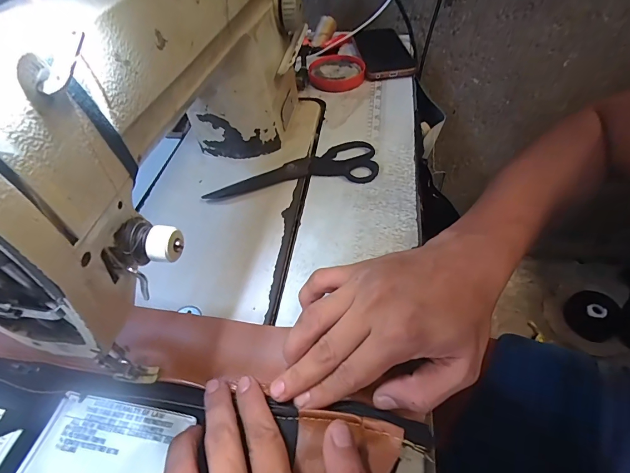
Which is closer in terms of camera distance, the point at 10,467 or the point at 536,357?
the point at 10,467

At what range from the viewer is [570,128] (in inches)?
12.55

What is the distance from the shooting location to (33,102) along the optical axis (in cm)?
13.0

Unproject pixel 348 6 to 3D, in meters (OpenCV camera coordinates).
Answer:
(0.068, -0.459, 0.705)

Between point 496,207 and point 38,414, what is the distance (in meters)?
0.377

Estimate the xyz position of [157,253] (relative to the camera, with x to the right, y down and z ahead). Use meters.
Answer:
(-0.080, 0.009, 0.181)

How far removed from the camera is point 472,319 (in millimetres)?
224

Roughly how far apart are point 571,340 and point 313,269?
1003mm

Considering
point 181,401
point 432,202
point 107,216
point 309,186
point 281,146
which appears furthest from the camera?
point 432,202

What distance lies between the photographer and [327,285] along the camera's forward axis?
0.831 feet

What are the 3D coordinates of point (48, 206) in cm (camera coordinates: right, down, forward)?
(-10.3, -1.1, 13.7)

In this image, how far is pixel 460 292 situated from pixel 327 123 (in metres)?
0.313

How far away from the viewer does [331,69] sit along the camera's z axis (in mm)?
533

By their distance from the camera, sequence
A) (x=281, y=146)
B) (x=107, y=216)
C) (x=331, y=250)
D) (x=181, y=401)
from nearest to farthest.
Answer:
(x=107, y=216)
(x=181, y=401)
(x=331, y=250)
(x=281, y=146)

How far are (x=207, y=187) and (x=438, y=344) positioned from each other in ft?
0.981

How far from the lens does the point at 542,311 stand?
103.1 centimetres

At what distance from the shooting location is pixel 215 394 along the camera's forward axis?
236 mm

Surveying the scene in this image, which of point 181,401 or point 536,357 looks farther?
point 536,357

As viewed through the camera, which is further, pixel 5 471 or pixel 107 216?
pixel 5 471

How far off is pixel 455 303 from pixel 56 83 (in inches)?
9.00

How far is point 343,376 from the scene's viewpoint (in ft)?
0.741

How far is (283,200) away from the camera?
378mm

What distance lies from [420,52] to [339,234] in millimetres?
569
